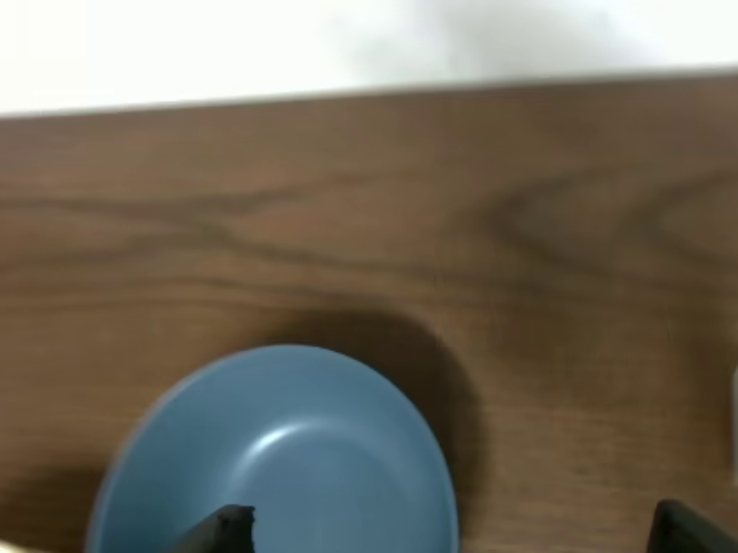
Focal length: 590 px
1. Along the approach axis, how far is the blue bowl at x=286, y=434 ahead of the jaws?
approx. 7.6 in
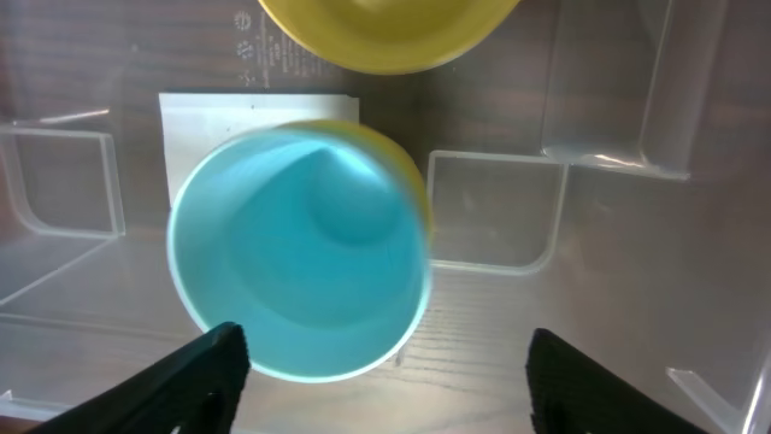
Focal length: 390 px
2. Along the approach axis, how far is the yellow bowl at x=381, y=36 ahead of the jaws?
approx. 5.2 in
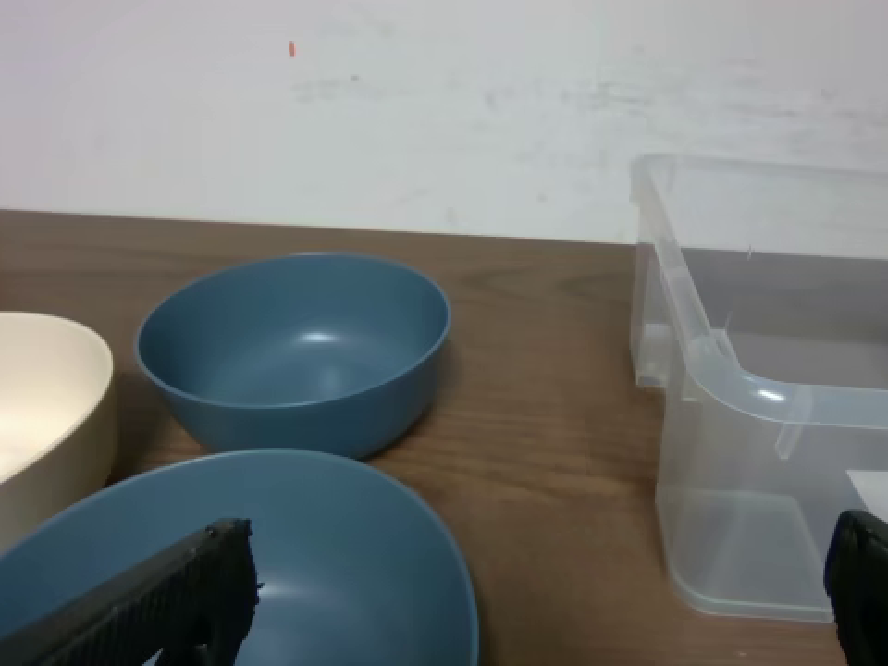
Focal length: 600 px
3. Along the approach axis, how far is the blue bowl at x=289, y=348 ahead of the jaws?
approx. 11.3 in
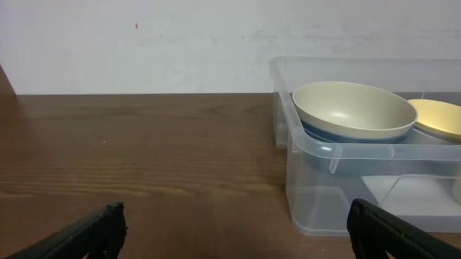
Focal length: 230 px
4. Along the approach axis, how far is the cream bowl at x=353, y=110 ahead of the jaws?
approx. 11.9 in
